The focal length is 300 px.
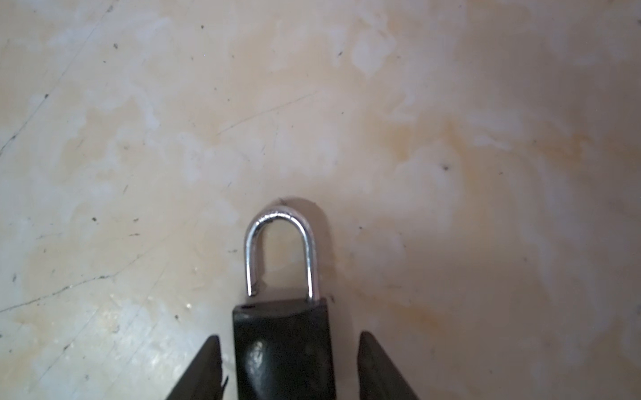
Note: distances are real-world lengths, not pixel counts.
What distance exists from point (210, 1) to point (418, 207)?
0.109 m

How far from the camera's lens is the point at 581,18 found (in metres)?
0.114

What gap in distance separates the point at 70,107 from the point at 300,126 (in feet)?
0.309

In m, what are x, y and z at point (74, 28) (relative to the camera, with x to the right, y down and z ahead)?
(-0.103, -0.067, 0.110)

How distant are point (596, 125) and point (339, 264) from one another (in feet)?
0.320

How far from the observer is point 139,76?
11.0 centimetres

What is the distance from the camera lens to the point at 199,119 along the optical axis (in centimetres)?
11.0

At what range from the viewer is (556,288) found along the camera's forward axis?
11.0cm

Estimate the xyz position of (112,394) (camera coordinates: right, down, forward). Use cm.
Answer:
(-7.7, 6.7, 10.5)

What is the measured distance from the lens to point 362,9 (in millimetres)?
113

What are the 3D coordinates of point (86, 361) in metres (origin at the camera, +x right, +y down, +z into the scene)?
(-0.088, 0.056, 0.105)

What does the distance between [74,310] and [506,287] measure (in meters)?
0.155

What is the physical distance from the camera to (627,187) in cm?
11.1

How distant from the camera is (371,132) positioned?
11.1cm

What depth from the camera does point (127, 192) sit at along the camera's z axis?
0.108 metres

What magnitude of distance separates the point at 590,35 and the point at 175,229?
0.162 metres

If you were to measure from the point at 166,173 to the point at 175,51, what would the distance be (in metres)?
0.046

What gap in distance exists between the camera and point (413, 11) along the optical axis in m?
0.113
